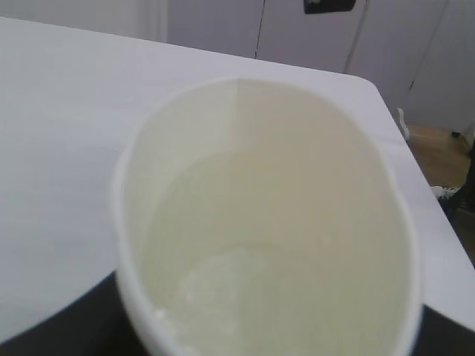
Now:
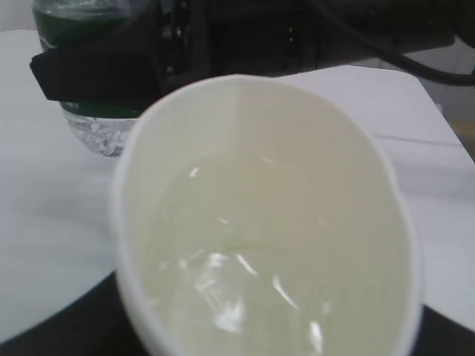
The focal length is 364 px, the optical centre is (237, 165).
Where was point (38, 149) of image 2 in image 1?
out of view
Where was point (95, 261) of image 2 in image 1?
[11, 273]
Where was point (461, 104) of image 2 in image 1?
[420, 109]
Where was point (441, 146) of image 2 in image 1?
[390, 154]
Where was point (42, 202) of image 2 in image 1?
out of view
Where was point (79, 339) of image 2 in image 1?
on the gripper
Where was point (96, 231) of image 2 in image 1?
[17, 238]
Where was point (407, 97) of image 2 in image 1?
[362, 103]
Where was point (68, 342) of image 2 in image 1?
on the gripper
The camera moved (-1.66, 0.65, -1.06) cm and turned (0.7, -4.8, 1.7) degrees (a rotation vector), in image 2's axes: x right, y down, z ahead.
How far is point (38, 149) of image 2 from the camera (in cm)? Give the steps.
Same point in image 1: out of view, so can't triangulate
Depth ≈ 28.9 cm
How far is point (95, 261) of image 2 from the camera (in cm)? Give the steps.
Same point in image 1: (11, 273)
Lens distortion: small
With the camera's turn undone = (11, 273) rotated by (-0.7, 4.8, -1.7) degrees = (54, 279)
Shift in x = 54 − 95 = -41 px
Pixels from centre = 54 − 237 = -183 px
Depth = (focal length × move right − pixels from centre × move ahead) ÷ shift = (364 × (-1.66) − (-183) × (-1.06)) ÷ (-41) = (-604.24 − 193.98) ÷ (-41) = -798.22 ÷ (-41) = 19.5 cm
